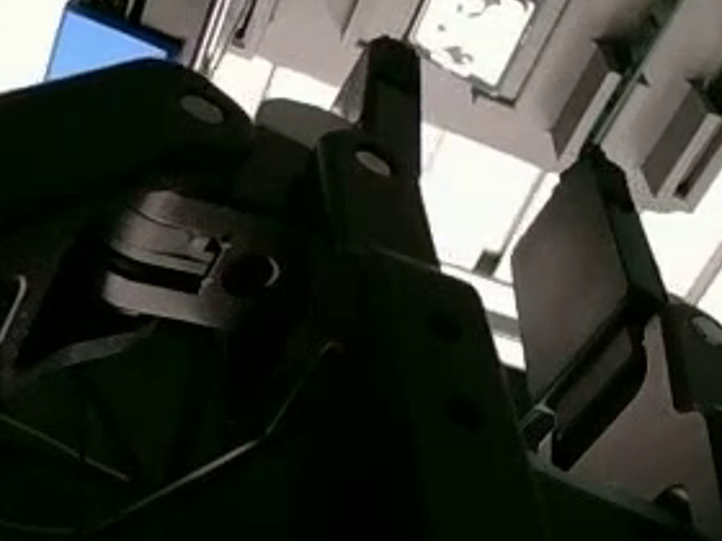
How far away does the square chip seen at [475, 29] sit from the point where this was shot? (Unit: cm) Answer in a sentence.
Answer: Relative to the camera, the square chip seen at [475, 29] sits at a depth of 32.0cm.
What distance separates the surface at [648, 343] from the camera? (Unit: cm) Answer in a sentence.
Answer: Seen from the camera, the surface at [648, 343] lies at a depth of 12.4cm.
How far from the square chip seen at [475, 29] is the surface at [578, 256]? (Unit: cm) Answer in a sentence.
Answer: From the surface at [578, 256] to the square chip seen at [475, 29] it is 19.1cm.
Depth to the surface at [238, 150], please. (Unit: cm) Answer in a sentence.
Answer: The range from the camera to the surface at [238, 150] is 11.0cm.
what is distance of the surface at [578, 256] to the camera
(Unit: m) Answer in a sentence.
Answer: The surface at [578, 256] is at a depth of 0.144m.
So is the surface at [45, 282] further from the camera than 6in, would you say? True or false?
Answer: False
